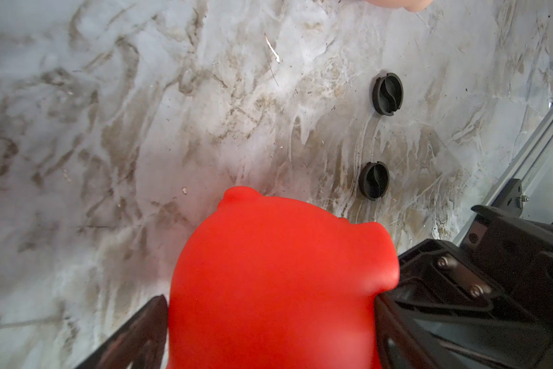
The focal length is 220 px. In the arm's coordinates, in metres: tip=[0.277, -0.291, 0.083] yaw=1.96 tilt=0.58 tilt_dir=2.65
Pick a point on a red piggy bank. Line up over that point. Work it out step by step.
Red piggy bank: at (282, 273)
Spot straight below the gripper: (271, 305)
Error right in the image ≈ -0.001 m
Error up in the image ≈ 0.020 m
Image right, in the arm's axes = (cos(yaw), sin(yaw)) = (cos(1.96), sin(1.96)) = (-0.379, 0.925)
Image up, in the arm's axes = (-sin(yaw), cos(yaw)) = (-0.925, -0.379)
Move = error right × image right + error up × image up = -0.001 × (-0.379, 0.925) + 0.020 × (-0.925, -0.379) = (-0.018, -0.009) m
Goal = tip + move = (0.277, -0.291) + (-0.018, -0.009) = (0.259, -0.300) m
Length of the move = √((-0.018)² + (-0.009)²) = 0.02012 m
Lined up before moving (within 0.02 m)? 0.02012 ≥ 0.02, so no
